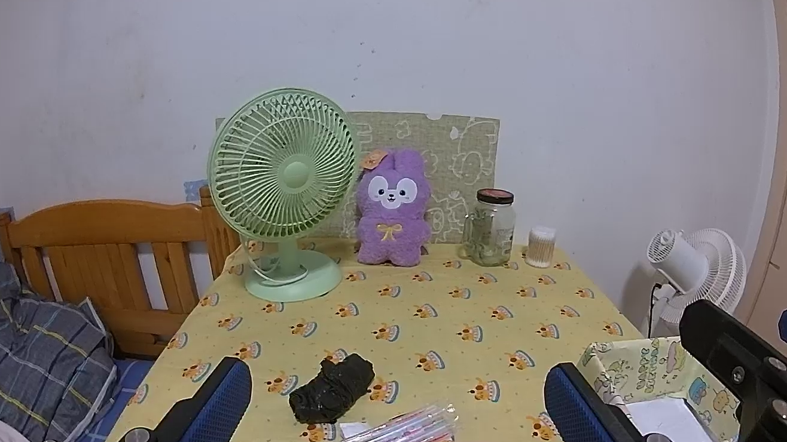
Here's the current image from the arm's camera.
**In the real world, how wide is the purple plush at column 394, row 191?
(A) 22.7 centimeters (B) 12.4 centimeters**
B

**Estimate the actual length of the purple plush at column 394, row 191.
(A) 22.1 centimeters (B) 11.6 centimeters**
A

